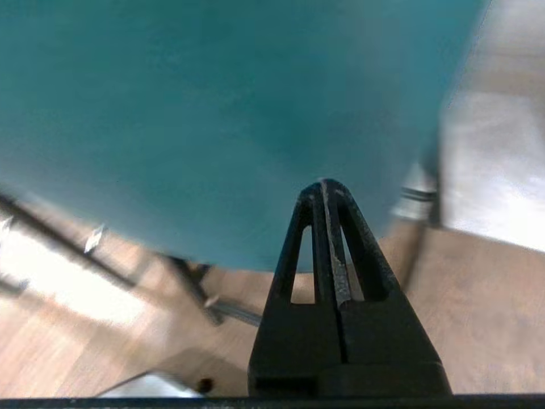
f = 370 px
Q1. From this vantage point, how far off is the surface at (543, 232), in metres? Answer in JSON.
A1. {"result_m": 0.721}

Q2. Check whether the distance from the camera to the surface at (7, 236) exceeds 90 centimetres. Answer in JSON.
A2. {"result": true}

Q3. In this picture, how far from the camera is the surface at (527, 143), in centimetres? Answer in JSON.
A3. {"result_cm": 83.5}

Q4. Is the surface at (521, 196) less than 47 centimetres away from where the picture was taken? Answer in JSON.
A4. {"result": false}

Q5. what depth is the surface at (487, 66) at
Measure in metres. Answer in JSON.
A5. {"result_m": 0.983}

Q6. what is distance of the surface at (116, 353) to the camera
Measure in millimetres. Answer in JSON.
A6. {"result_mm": 852}

